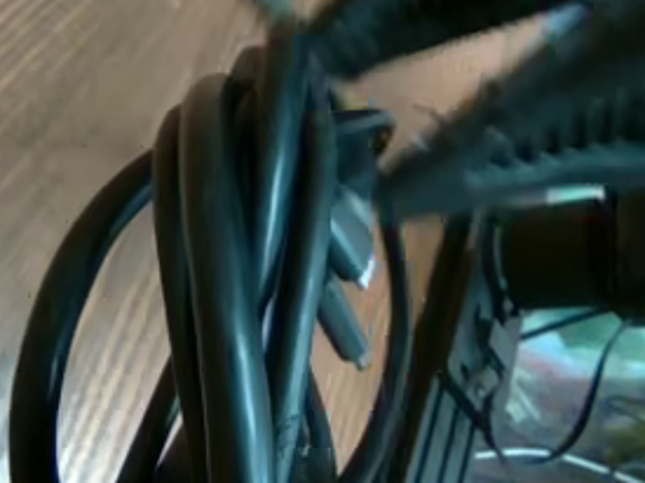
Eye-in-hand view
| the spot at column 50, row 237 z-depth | 0.252 m. |
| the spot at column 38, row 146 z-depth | 0.252 m. |
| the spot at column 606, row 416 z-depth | 1.660 m. |
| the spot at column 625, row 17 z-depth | 0.116 m. |
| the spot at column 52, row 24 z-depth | 0.261 m. |
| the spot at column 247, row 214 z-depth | 0.080 m. |
